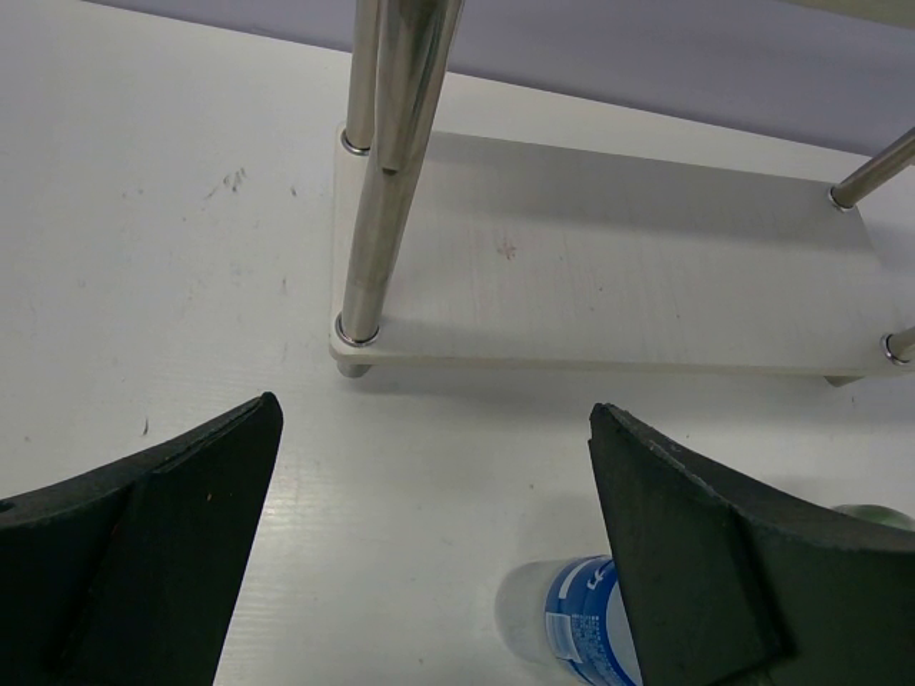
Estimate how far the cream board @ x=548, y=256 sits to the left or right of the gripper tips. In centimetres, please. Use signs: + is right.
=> +7.4
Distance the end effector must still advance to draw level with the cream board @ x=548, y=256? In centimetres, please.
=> 24.7
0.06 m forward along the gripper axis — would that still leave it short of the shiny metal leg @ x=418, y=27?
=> Yes
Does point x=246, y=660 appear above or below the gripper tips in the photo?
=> Below
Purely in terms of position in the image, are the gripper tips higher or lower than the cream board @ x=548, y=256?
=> Lower
